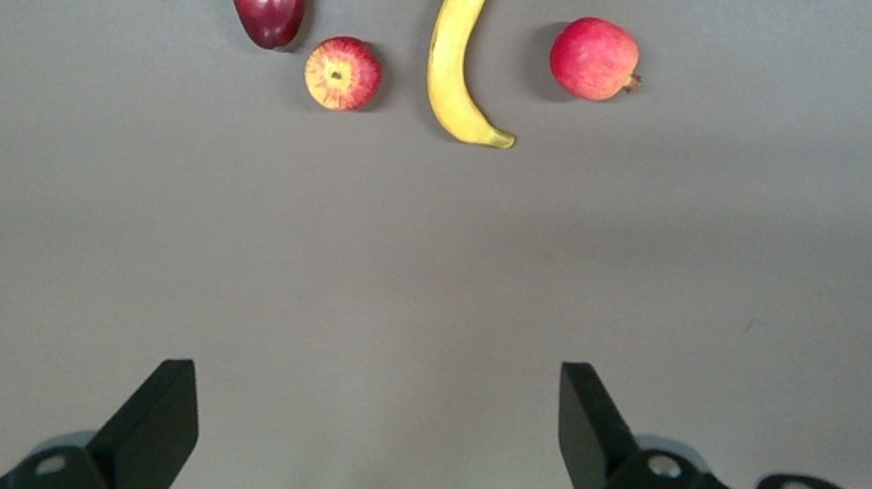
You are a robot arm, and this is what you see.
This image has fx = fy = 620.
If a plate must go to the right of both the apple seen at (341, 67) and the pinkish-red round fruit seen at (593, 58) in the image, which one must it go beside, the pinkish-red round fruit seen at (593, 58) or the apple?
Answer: The pinkish-red round fruit.
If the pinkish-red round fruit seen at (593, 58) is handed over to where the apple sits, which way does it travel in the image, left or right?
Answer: Left.
